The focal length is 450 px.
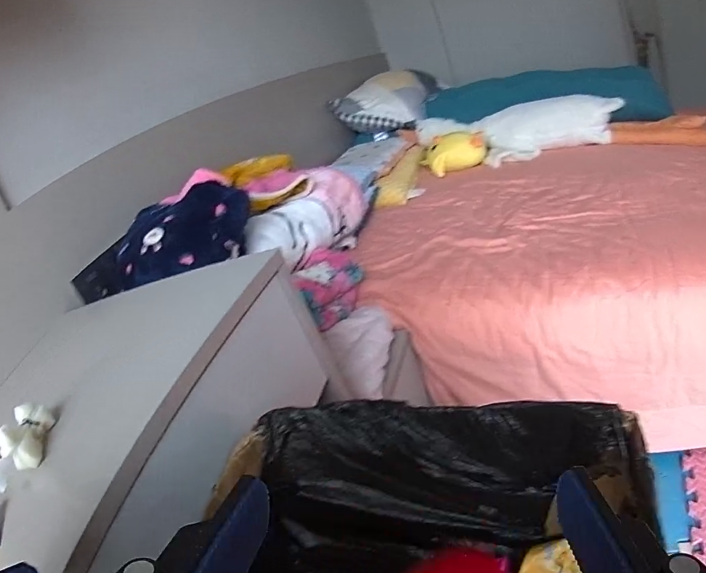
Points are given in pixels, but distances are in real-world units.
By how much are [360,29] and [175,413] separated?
8.582 ft

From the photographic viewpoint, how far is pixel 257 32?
1.386 metres

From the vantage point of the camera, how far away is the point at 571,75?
60.94 inches

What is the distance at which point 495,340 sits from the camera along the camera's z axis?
78.1 cm

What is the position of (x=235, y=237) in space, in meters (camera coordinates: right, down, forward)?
(-0.194, -0.085, 0.719)

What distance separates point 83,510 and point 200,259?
0.494 metres

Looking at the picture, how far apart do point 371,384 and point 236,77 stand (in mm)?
1073

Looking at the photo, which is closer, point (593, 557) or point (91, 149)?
point (593, 557)

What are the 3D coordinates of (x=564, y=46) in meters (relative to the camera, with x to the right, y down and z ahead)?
(1.258, -1.604, 2.331)

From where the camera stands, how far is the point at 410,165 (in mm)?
1507

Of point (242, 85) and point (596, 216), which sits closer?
point (596, 216)

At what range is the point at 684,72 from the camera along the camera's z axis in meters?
2.782

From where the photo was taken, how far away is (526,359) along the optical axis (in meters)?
0.771

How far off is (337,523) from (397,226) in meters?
0.882

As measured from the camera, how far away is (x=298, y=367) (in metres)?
0.486

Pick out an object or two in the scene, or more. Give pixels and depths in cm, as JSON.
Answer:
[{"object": "pink sheet", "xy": [667, 266], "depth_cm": 66.9}, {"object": "black bag", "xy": [449, 448], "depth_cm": 31.3}]

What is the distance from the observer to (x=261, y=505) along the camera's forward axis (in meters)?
0.105
